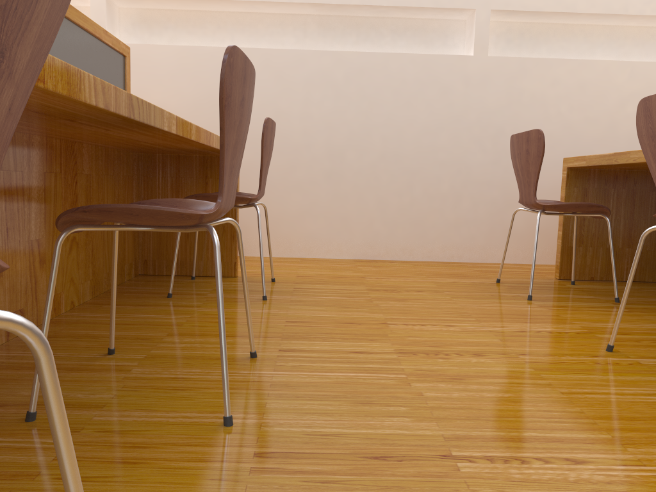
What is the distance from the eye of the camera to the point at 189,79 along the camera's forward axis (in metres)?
3.28

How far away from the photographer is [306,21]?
3.46 metres

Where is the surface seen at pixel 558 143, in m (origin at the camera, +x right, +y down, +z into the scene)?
(1.36, -0.61, 3.35)

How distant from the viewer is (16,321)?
1.21 ft

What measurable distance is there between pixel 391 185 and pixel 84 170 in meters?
1.84

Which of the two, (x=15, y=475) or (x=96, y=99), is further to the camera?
(x=96, y=99)

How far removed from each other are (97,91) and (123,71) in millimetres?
1702

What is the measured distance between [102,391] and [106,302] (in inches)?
36.0

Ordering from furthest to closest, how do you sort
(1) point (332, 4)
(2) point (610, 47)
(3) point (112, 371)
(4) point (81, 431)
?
(2) point (610, 47) → (1) point (332, 4) → (3) point (112, 371) → (4) point (81, 431)

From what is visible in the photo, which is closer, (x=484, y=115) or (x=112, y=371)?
(x=112, y=371)

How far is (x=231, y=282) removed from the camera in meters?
2.49

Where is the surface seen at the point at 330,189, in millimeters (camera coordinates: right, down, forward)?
(13, -331, 3359)

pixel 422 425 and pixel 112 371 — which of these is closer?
pixel 422 425

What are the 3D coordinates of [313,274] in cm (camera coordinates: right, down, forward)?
(-7, 14, 279)

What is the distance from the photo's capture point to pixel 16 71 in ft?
1.06

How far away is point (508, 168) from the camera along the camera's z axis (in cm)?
336

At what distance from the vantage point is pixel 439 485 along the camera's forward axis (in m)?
0.85

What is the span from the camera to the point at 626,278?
2.85m

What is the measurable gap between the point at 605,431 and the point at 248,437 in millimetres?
660

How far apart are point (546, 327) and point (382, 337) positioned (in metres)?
0.58

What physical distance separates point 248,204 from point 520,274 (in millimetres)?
1558

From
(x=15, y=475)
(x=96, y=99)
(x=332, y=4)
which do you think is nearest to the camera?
(x=15, y=475)

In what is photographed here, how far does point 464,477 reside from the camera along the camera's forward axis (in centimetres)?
88
